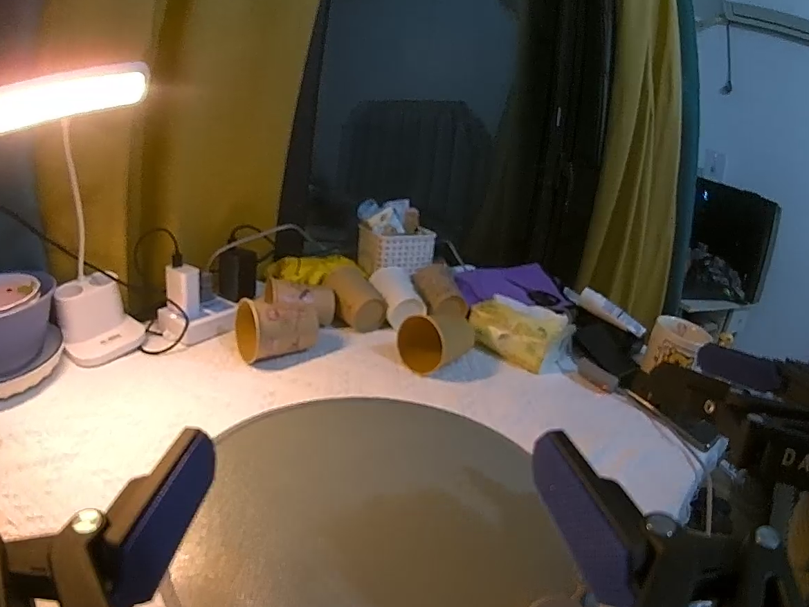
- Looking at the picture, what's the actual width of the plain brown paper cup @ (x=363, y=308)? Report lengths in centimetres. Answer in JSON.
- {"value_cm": 6}
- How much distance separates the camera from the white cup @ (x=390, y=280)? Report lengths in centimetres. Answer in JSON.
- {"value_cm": 60}
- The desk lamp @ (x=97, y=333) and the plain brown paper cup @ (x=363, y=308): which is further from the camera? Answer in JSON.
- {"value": "plain brown paper cup"}
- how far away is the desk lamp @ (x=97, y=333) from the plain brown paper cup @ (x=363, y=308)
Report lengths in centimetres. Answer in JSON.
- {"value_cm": 34}
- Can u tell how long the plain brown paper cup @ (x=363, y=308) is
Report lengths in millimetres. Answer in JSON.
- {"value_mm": 102}
